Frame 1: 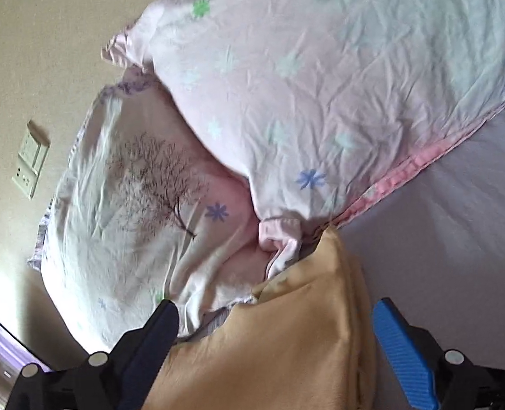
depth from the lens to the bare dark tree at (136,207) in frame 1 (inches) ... 12.4
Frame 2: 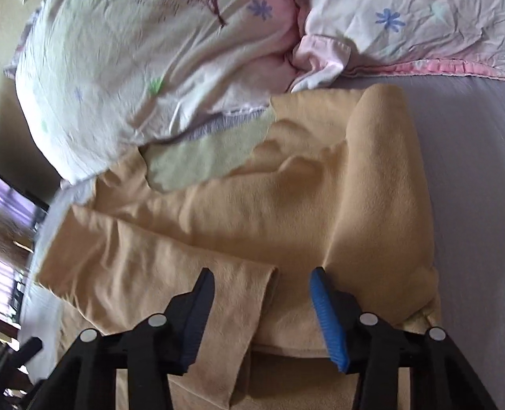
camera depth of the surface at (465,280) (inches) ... 3.6
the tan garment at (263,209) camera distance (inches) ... 6.5
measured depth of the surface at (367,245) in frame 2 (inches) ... 4.0
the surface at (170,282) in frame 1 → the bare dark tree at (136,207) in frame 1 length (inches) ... 4.1
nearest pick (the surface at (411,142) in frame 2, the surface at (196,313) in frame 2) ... surface at (196,313) in frame 2
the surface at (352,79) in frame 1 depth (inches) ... 7.6
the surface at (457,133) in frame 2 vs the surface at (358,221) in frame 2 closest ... surface at (358,221) in frame 2
